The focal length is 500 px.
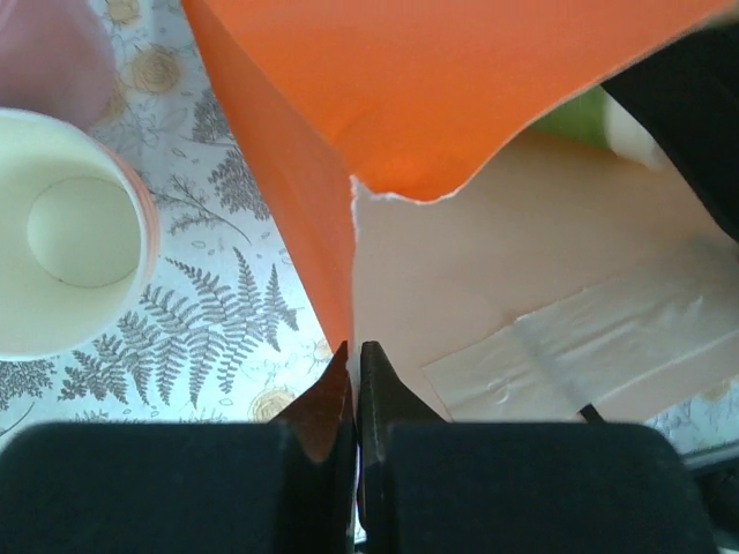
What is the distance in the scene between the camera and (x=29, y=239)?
26.4 centimetres

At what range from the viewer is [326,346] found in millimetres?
357

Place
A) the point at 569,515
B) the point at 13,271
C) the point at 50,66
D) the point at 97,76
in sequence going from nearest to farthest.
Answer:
the point at 569,515
the point at 50,66
the point at 13,271
the point at 97,76

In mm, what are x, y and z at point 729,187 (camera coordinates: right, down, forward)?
(106, -26, 145)

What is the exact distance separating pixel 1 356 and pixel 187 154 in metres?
0.18

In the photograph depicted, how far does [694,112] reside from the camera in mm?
151

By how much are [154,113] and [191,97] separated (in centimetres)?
2.5

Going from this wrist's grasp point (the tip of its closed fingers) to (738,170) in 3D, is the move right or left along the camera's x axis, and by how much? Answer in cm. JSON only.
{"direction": "right", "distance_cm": 10.9}

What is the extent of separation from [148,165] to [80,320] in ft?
0.44

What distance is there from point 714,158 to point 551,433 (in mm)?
153

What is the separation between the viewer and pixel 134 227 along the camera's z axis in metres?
0.28

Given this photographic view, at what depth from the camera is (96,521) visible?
3.0 cm

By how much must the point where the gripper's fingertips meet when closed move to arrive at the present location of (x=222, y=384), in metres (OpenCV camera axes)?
(-0.099, 0.054, 0.190)

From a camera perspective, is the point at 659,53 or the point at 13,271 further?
the point at 13,271

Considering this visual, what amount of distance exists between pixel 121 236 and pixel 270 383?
139 millimetres

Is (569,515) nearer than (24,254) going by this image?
Yes

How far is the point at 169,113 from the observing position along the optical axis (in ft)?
1.03

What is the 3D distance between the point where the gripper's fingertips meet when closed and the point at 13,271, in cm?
19.6

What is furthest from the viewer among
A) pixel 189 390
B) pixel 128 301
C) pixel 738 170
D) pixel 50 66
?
pixel 189 390

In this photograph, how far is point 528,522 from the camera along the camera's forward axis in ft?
0.10

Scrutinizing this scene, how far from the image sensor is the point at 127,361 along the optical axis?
32.1 cm

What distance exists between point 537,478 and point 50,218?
301 mm

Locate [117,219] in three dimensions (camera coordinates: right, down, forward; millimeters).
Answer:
(-141, -32, 277)

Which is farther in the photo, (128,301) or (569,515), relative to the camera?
(128,301)

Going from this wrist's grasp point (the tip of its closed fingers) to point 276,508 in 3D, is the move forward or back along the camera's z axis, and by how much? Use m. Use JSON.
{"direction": "back", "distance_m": 0.116}

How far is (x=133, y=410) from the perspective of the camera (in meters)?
0.33

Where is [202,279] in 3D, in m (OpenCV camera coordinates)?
(-0.111, 0.002, 0.329)
